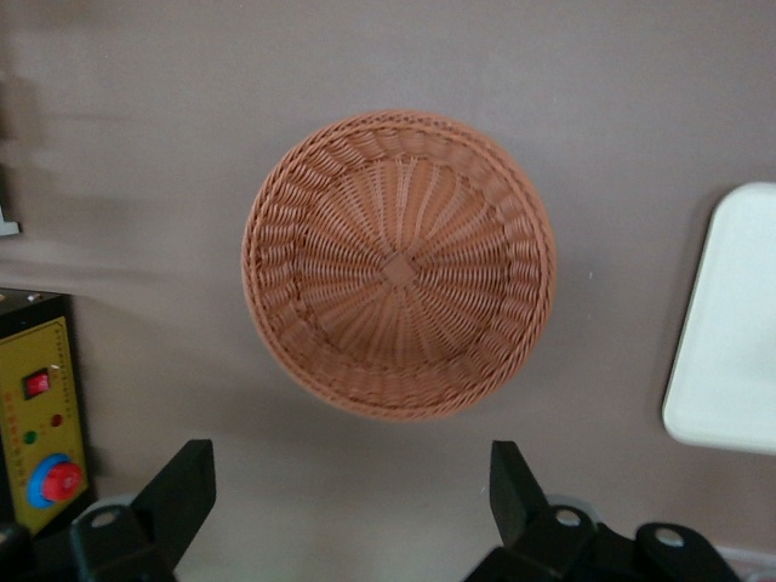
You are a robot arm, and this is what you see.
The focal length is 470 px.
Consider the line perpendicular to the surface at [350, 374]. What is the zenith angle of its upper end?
62°
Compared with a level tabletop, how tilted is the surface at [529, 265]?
55°
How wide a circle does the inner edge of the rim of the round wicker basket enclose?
275 millimeters
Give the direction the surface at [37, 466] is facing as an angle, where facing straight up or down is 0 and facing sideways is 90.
89°
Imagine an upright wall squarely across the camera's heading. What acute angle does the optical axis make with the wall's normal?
74°
